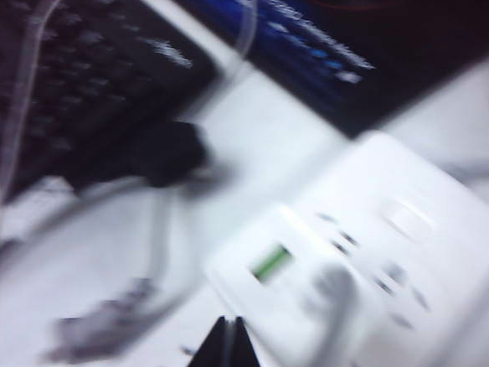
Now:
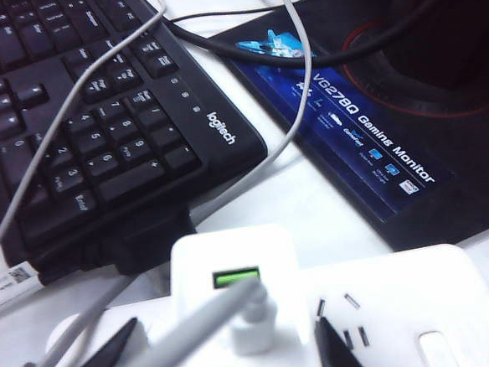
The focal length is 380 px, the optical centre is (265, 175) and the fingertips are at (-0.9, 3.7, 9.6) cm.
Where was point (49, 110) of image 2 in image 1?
[9, 68]
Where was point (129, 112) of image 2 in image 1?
[86, 55]
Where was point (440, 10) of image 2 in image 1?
out of view
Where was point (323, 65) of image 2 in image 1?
out of view
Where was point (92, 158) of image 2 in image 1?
[61, 103]
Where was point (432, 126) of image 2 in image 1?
[366, 18]
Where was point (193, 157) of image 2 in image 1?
[157, 87]
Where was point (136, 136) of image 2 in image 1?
[97, 77]
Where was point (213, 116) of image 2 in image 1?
[168, 45]
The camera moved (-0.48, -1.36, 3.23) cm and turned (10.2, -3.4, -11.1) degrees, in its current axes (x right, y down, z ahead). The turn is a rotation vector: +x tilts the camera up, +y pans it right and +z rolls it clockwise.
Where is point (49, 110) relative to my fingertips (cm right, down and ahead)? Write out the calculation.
Match in image 1: (9, 68)
Lens distortion: small
With the camera's turn undone = (9, 68) rotated by (-10.2, 3.4, 11.1) degrees = (67, 99)
Shift in x = 67 - 49 = 18 px
Pixels from centre = 67 - 265 = -198 px
Depth = (focal length × move right - pixels from centre × move ahead) / shift = (380 × (-0.48) - (-198) × 3.23) / 18 = (-182.4 - (-639.54)) / 18 = 457.14 / 18 = 25.4 cm
Right of the camera = (x - centre x) × depth / focal length = (49 - 265) × 25.4 / 380 = -14.4 cm
Down from the camera = (y - centre y) × depth / focal length = (110 - 175) × 25.4 / 380 = -4.3 cm
From the fingertips = (right, down, depth) - fingertips = (-14.4, -4.3, 25.4) - (-0.9, 3.7, 9.6) = (-13.5, -8.0, 15.8) cm
If I closed now, would that point be between the fingertips? no
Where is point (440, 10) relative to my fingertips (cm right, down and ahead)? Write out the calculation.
Match in image 1: out of view, so can't triangulate
Depth ≈ 24.2 cm
Right of the camera = (x - centre x) × depth / focal length = (440 - 265) × 24.2 / 380 = 11.1 cm
Down from the camera = (y - centre y) × depth / focal length = (10 - 175) × 24.2 / 380 = -10.5 cm
From the fingertips = (right, down, depth) - fingertips = (11.1, -10.5, 24.2) - (-0.9, 3.7, 9.6) = (12.0, -14.2, 14.6) cm
If I closed now, would that point be between the fingertips? no
